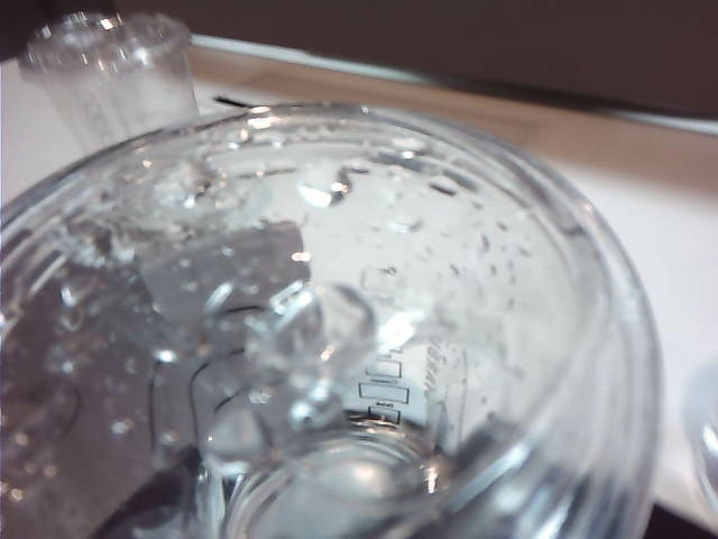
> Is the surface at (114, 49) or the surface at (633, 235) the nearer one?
the surface at (114, 49)
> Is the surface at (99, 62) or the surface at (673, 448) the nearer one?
the surface at (673, 448)
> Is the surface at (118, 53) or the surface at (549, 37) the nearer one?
the surface at (118, 53)
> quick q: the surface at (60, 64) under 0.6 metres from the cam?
yes
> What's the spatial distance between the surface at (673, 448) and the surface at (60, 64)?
0.359 metres
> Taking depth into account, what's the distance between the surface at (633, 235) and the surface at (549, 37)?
0.214 metres
